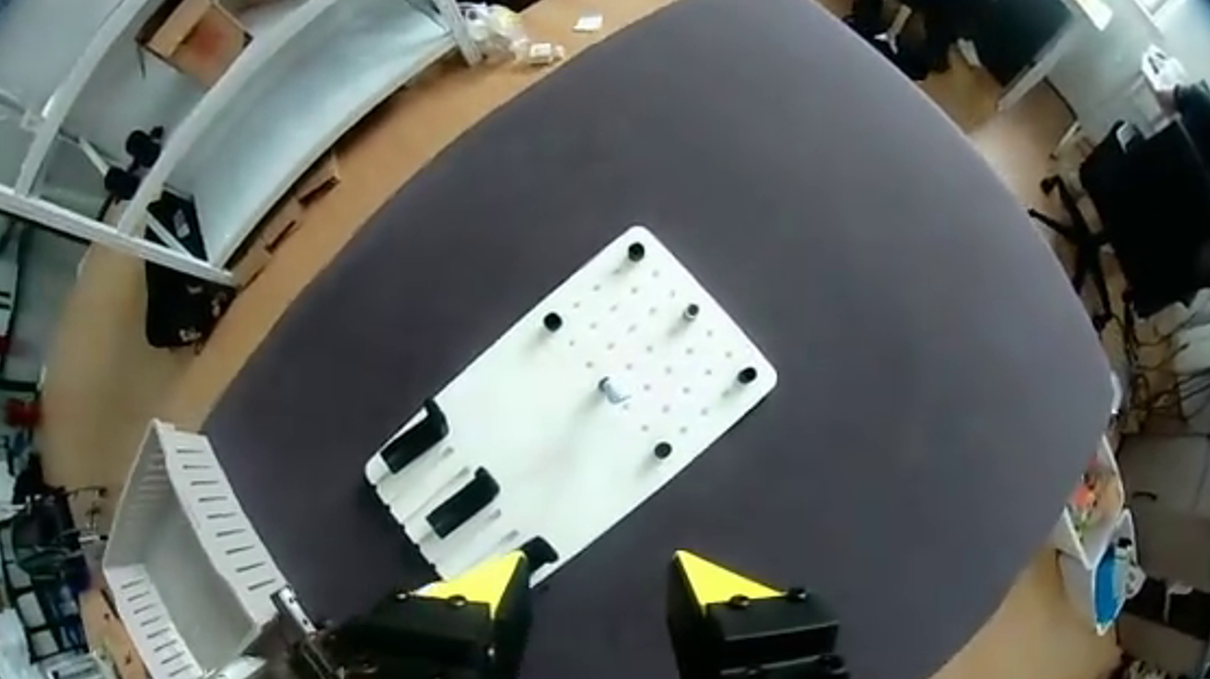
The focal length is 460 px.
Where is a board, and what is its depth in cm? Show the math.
Location: (684, 331)
Edge pixels: (495, 343), (636, 505)
Span in the image = √((636 - 495)² + (505 - 343)²) = 215 px
Real span ≈ 15.9 cm
Distance = focal length × real span / span in the image = 460 × 15.9 / 215 = 34.0 cm
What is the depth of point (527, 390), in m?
0.333
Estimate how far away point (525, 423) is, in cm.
33.2
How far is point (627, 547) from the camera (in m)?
0.328
